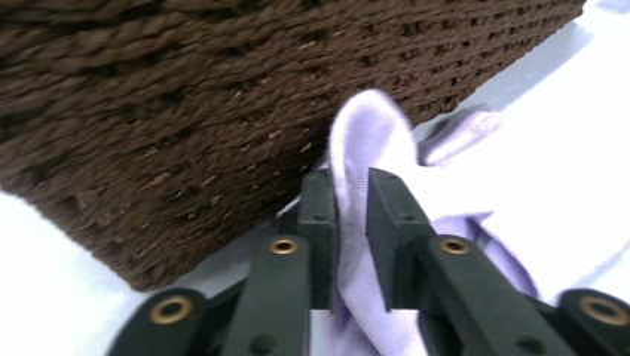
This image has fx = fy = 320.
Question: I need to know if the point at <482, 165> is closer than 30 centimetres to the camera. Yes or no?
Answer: Yes

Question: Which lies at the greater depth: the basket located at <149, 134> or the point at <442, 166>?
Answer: The point at <442, 166>

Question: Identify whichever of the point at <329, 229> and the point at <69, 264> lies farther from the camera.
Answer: The point at <69, 264>

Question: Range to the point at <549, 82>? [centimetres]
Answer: ~21.9 centimetres

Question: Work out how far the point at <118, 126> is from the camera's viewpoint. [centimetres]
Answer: ~7.8 centimetres

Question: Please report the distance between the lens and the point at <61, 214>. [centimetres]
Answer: ~8.2 centimetres

